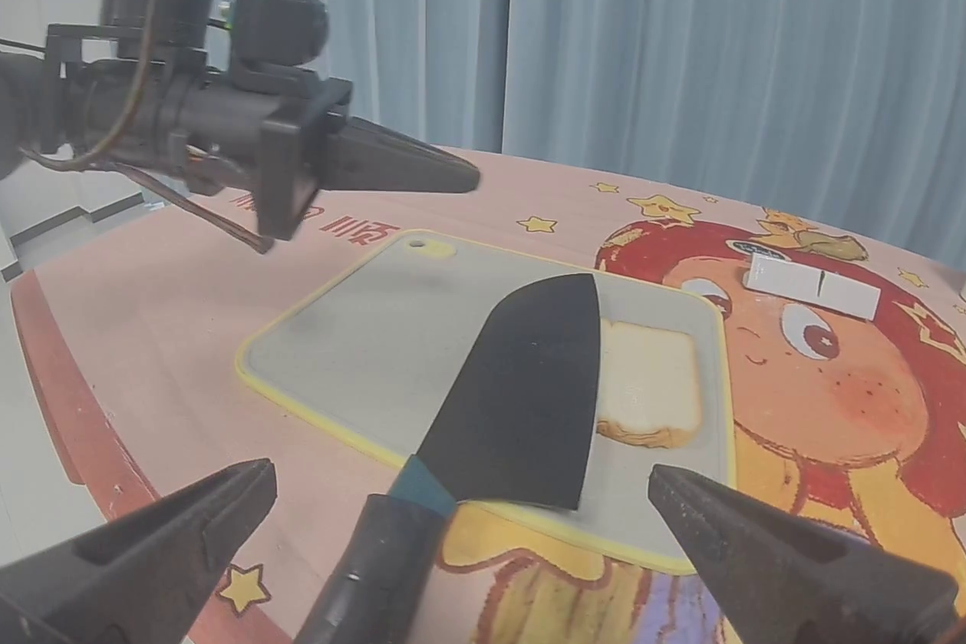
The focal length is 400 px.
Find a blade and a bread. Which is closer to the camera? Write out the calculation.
Blade: pixel (509, 434), depth: about 15.9 cm
Bread: pixel (647, 365), depth: about 19.0 cm
Comparison: 15.9 < 19.0
Closer to the camera: blade
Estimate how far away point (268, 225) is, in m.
0.147
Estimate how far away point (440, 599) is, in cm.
11.0
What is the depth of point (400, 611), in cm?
9.7
